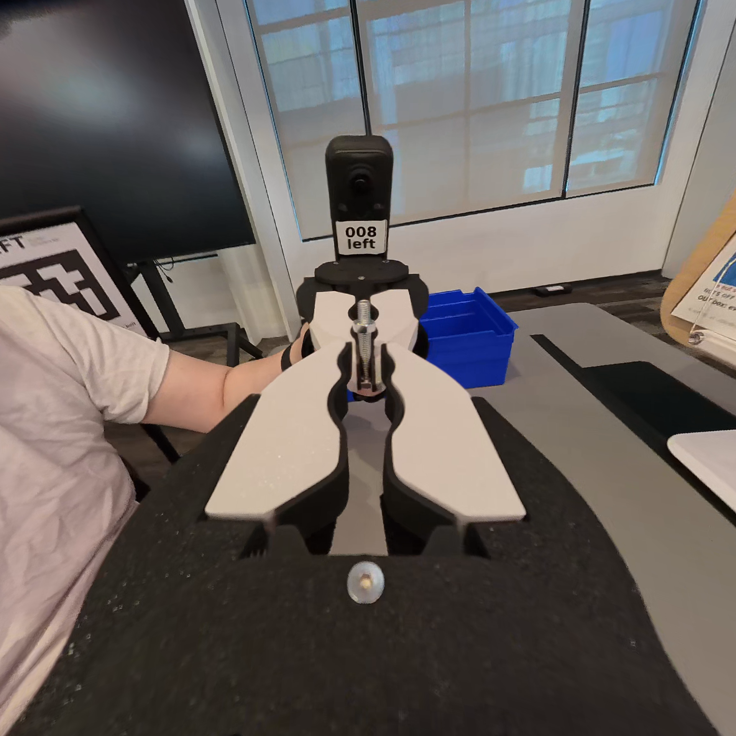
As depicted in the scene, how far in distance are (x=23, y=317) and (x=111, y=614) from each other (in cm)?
42.6

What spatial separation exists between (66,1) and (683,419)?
2161mm

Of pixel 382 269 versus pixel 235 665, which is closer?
pixel 235 665

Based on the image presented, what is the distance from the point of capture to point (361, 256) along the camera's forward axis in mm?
261

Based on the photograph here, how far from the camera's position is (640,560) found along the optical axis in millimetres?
254

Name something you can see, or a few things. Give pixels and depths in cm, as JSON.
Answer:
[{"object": "nut", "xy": [364, 328], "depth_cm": 14.6}, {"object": "bolt", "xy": [363, 358], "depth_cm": 15.4}]

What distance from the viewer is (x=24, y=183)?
1.38m

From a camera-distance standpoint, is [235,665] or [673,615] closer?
[235,665]

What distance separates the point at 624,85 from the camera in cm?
223.7

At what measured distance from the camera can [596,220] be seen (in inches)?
102.03

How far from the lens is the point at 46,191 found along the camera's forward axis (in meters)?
1.40

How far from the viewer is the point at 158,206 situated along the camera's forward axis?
1.45m

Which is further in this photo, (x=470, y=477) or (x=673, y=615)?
(x=673, y=615)

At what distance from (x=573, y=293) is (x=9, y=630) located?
11.045 feet

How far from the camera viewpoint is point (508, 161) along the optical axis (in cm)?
247.5

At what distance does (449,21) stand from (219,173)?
6.701 ft

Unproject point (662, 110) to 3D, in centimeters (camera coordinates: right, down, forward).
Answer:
(219.1, -191.1, 229.6)

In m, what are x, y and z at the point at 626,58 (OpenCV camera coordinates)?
(1.816, -2.174, 2.166)
